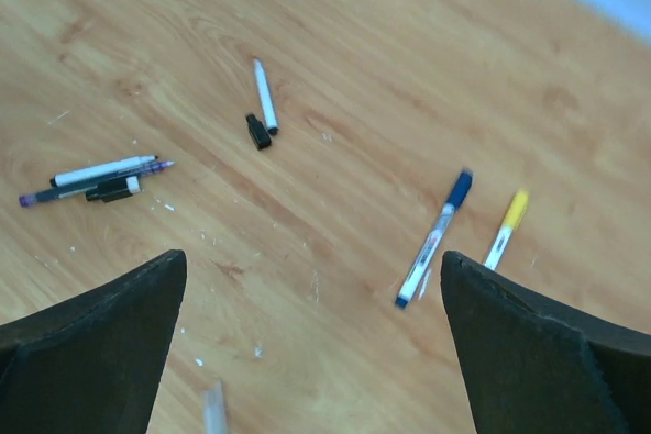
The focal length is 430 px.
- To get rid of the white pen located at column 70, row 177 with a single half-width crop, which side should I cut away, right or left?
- Left.
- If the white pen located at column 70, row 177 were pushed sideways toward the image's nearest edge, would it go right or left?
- Left.
